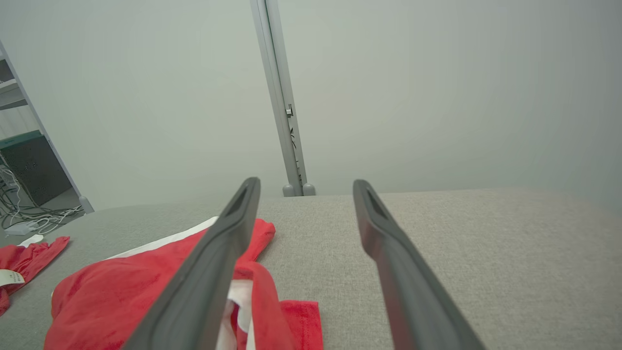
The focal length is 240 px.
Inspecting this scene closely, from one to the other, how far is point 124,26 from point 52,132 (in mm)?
611

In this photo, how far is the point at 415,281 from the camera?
0.062 m

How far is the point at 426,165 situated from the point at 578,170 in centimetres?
39.3

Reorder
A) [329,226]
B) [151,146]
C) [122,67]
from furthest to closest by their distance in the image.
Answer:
[151,146] > [122,67] > [329,226]

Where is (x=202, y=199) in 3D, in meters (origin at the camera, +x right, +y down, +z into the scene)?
(-0.417, 0.096, 0.911)

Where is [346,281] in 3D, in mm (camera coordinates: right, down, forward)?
(40, 120, 265)

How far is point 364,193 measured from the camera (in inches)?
3.82

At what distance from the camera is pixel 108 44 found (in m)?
0.708

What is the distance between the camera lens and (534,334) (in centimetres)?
18.9

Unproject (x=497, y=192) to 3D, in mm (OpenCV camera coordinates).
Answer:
(321, 32, 404)

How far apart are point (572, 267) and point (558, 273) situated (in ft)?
0.073

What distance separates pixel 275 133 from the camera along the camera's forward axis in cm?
74.2

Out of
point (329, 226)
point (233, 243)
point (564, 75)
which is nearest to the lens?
point (233, 243)

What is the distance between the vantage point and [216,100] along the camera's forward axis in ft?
2.386

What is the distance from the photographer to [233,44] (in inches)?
25.55

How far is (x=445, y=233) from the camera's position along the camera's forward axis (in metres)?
0.318

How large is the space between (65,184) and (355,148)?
7.355 ft

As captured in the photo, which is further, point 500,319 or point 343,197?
point 343,197

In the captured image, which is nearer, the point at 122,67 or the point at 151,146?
the point at 122,67

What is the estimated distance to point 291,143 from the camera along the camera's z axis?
0.754 metres

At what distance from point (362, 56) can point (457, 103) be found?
274 mm

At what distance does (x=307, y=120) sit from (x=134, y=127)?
2.052 ft

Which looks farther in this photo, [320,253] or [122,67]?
[122,67]
